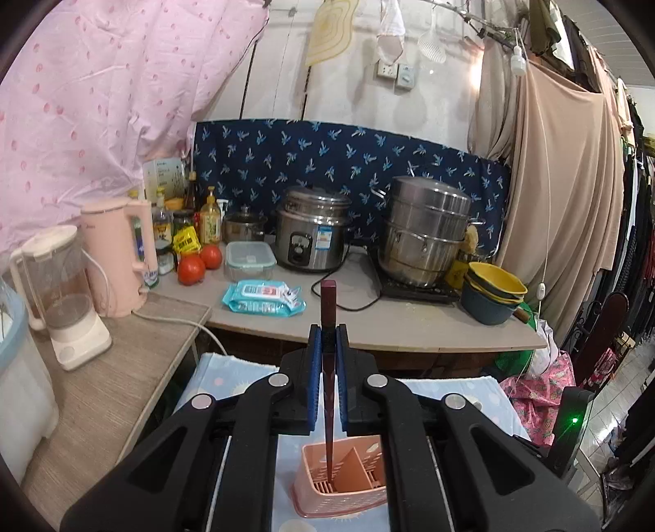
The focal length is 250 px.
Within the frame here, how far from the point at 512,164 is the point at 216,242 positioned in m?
1.327

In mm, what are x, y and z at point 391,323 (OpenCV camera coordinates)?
(168, 154, 645)

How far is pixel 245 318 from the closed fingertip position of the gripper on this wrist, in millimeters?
483

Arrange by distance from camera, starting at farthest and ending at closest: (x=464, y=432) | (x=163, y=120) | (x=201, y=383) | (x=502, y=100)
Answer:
(x=502, y=100)
(x=163, y=120)
(x=201, y=383)
(x=464, y=432)

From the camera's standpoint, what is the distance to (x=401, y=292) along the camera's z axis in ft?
2.451

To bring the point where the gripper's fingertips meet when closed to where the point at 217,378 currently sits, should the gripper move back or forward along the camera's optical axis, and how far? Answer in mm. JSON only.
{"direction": "forward", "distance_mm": 267}

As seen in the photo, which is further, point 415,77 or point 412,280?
point 415,77

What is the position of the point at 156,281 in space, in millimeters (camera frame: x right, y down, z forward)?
(-492, 46, 600)

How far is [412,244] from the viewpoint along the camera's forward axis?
27.65 inches

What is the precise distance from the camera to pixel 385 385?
0.074 metres

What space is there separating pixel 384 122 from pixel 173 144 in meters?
0.908

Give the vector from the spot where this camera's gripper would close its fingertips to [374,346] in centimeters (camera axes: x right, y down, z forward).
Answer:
(10.7, 15.3, 42.6)

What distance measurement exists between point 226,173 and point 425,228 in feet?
2.757

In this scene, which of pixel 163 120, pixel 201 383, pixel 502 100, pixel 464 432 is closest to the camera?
pixel 464 432

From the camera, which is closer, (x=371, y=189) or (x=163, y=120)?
(x=163, y=120)

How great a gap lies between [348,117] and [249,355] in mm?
1005

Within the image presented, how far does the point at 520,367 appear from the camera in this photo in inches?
27.82

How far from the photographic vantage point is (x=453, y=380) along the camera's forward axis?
49.2 centimetres

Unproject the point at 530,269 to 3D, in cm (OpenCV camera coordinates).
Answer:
(100.2, 2.2, 95.0)

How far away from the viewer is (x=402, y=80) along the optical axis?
2.841ft

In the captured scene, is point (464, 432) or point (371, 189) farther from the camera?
point (371, 189)

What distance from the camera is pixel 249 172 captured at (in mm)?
980

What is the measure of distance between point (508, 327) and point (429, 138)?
880 millimetres

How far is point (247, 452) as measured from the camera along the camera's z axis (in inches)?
1.75

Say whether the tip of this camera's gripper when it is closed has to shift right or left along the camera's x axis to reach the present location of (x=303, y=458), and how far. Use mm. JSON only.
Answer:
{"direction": "left", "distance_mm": 22}

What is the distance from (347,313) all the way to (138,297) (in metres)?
0.528

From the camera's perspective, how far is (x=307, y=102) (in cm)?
94.3
